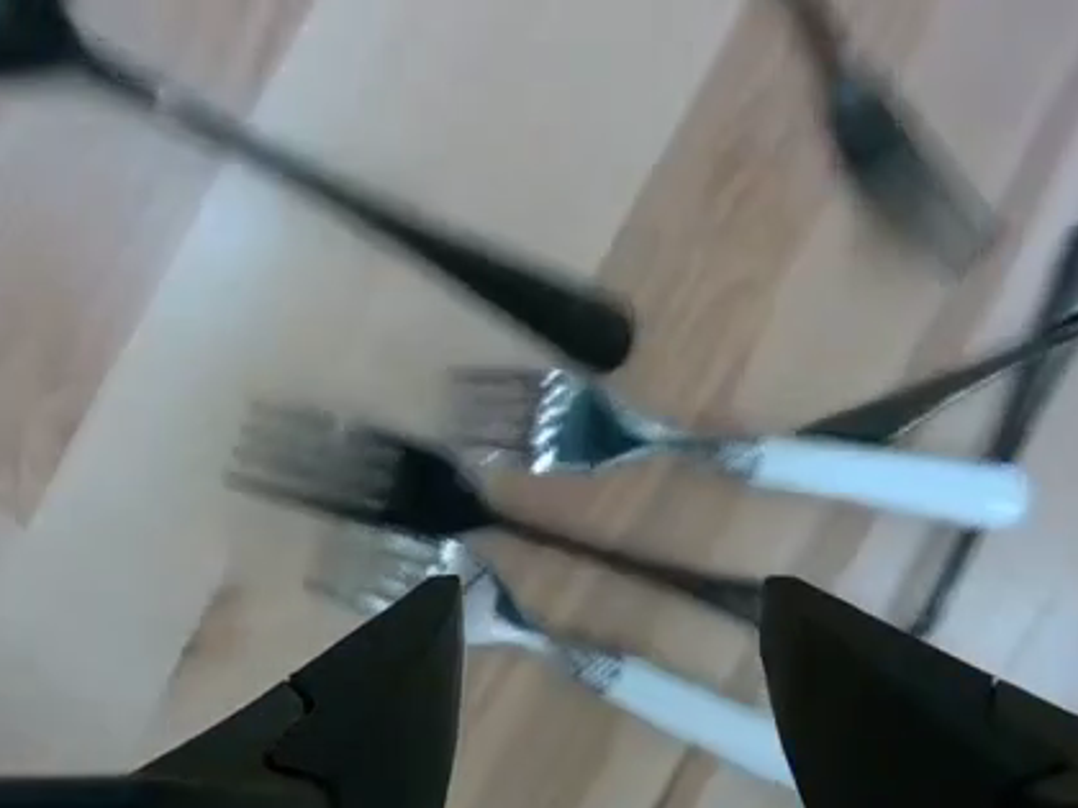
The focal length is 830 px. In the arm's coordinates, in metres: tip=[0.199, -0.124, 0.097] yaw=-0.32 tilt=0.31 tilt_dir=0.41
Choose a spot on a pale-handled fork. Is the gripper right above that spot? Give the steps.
Pale-handled fork: at (761, 468)
Where the gripper would land: (485, 490)
Gap right in the picture: about 0.071 m
Gap up in the picture: about 0.004 m
Picture right, in the arm's axes = (cos(yaw), sin(yaw)) = (cos(-0.32), sin(-0.32)) = (0.949, -0.315)
Picture up, in the arm's axes = (-sin(yaw), cos(yaw)) = (0.315, 0.949)
Move = gap right * picture right + gap up * picture up = 0.071 * (0.949, -0.315) + 0.004 * (0.315, 0.949) = (0.069, -0.019) m
Goal = tip + move = (0.199, -0.124) + (0.069, -0.019) = (0.268, -0.143) m
Length of the move = sqrt(0.069^2 + (-0.019)^2) = 0.072 m
Lined up (within 0.02 m)? 0.072 >= 0.02, so no
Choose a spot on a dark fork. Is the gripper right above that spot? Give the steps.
Dark fork: at (476, 514)
Where the gripper would land: (485, 490)
Gap right in the picture: about -0.003 m
Gap up in the picture: about -0.005 m
Picture right, in the arm's axes = (cos(yaw), sin(yaw)) = (cos(-0.32), sin(-0.32)) = (0.949, -0.315)
Picture up, in the arm's axes = (-sin(yaw), cos(yaw)) = (0.315, 0.949)
Move = gap right * picture right + gap up * picture up = -0.003 * (0.949, -0.315) + (-0.005) * (0.315, 0.949) = (-0.004, -0.004) m
Goal = tip + move = (0.199, -0.124) + (-0.004, -0.004) = (0.195, -0.128) m
Length of the move = sqrt((-0.004)^2 + (-0.004)^2) = 0.006 m
Lined up (within 0.02 m)? 0.006 < 0.02, so yes
